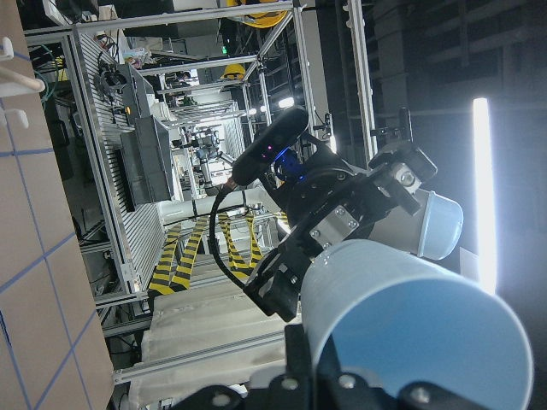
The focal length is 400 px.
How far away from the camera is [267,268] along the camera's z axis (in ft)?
0.91

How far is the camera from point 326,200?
10.84 inches

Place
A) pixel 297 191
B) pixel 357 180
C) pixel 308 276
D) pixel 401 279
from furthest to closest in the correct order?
pixel 297 191
pixel 357 180
pixel 308 276
pixel 401 279

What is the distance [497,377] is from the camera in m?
0.15

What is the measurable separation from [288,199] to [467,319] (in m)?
0.17

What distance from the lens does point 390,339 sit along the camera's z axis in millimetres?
198

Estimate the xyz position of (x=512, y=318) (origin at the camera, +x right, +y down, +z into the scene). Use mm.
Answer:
(87, 42, 146)

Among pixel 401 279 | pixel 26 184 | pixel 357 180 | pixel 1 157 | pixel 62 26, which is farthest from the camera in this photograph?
pixel 62 26

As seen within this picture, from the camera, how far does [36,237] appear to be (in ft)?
3.03

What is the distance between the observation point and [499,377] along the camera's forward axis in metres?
0.15

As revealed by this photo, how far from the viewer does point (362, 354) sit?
19.4 cm

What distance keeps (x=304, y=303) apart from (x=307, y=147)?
0.617 ft

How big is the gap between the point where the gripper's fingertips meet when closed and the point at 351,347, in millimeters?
42

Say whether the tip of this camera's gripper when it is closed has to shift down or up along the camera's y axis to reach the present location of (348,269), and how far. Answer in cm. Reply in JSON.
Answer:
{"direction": "up", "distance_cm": 3.2}

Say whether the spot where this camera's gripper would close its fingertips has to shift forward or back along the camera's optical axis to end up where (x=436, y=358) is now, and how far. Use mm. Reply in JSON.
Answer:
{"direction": "forward", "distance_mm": 22}

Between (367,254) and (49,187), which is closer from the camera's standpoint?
(367,254)

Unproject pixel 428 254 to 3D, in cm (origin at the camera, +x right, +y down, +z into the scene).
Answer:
(15.3, 5.1, 40.1)

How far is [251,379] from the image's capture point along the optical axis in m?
0.12

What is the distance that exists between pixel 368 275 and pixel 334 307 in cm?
1.8

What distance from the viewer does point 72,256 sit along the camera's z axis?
1130 millimetres

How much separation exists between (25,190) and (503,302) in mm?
1021

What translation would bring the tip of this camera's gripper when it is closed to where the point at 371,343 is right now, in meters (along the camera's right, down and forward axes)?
(0.035, 0.011, 0.036)

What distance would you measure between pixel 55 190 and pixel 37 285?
0.31 m

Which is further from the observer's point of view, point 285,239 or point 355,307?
point 285,239

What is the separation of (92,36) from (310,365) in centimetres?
199.0

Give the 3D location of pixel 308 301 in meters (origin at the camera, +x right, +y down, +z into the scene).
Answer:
(0.013, 0.041, 0.164)

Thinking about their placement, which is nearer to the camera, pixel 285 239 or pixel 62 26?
pixel 285 239
